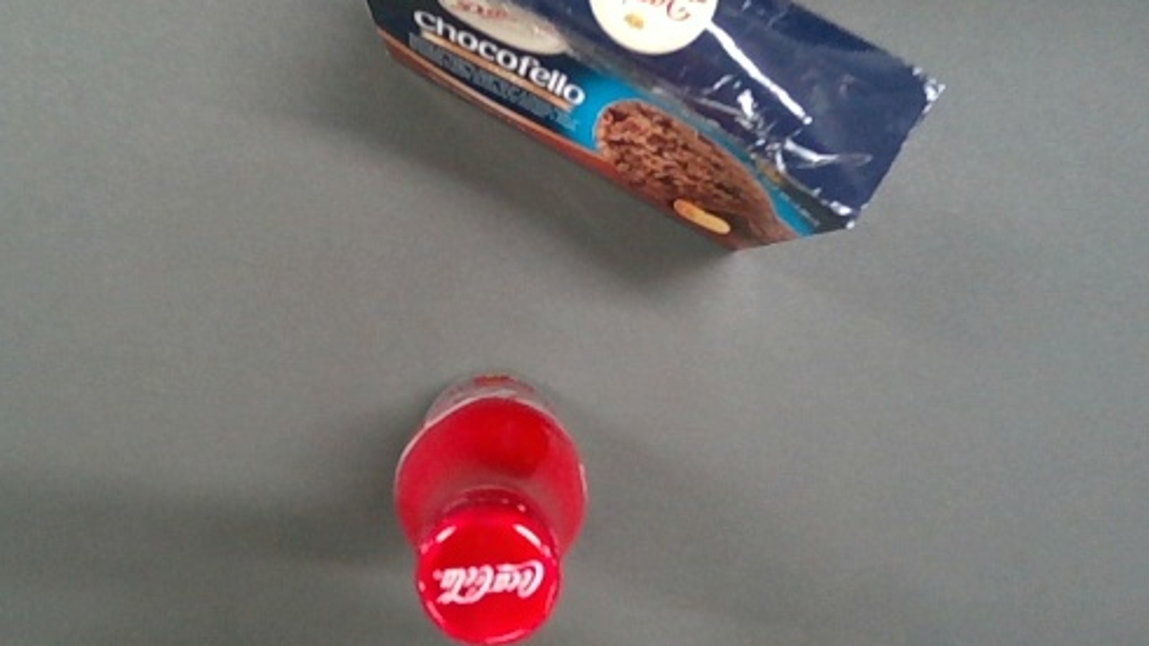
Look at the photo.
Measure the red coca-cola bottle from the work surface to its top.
Its top is 7.2 inches up.
